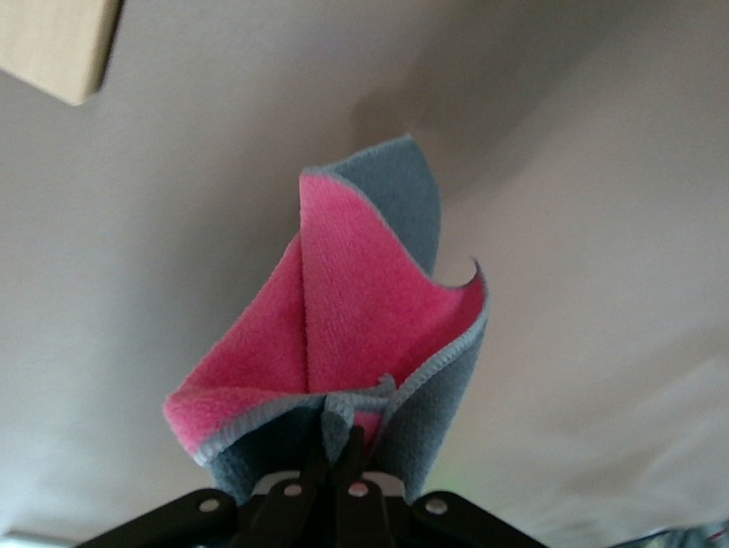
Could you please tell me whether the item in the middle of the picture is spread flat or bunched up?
Bunched up and folded

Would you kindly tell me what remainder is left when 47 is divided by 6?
The remainder is 5, because 6 times 7 is 42 and 47 minus 42 is 5.

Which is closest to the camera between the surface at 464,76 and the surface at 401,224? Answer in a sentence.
The surface at 401,224 is nearer.

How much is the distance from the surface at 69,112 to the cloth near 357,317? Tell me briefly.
24.2 cm

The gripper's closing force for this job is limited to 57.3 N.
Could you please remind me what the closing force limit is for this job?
57.3 N

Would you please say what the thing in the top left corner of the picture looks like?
A pale, wood-coloured flat piece

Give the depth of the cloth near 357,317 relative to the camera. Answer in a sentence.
The camera is 17.1 cm from the cloth near 357,317.

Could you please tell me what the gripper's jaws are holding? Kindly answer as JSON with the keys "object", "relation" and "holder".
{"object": "pink and grey cloth", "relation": "held in", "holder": "black gripper jaws"}

